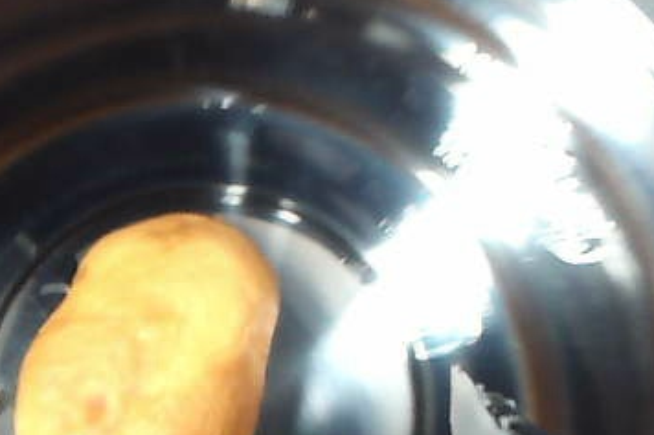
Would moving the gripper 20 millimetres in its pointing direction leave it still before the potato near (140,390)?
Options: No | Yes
Yes
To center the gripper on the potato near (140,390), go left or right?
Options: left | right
left
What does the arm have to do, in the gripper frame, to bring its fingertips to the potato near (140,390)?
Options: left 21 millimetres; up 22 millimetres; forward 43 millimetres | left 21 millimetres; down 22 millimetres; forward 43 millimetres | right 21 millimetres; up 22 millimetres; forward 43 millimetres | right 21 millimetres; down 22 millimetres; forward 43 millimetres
left 21 millimetres; down 22 millimetres; forward 43 millimetres
